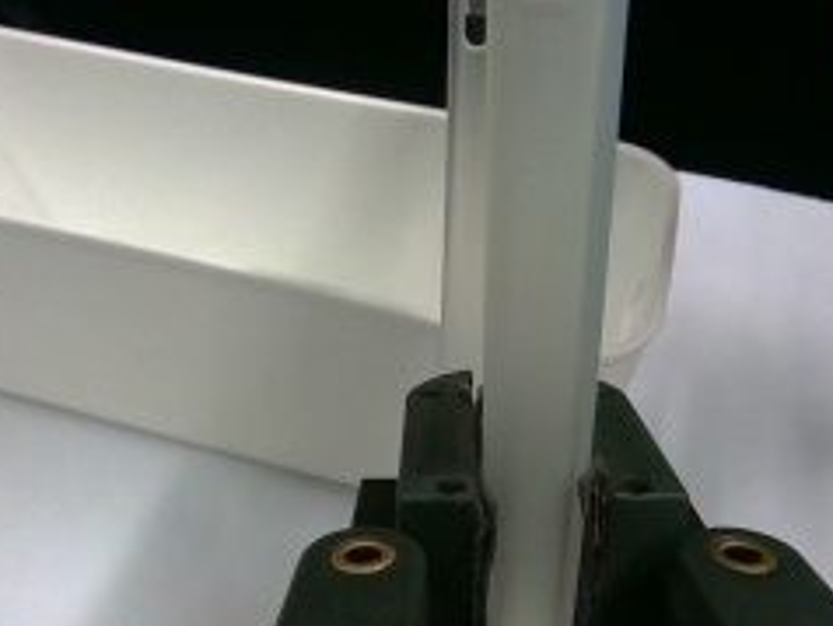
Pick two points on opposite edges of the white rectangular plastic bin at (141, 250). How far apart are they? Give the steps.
True size ≈ 12.4 cm
Edge pixels: (49, 401), (114, 54)
Size in pixels = √((114 − 49)² + (401 − 54)²) = 353 px
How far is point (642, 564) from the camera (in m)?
0.074
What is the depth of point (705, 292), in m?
0.346
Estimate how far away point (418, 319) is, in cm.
18.6
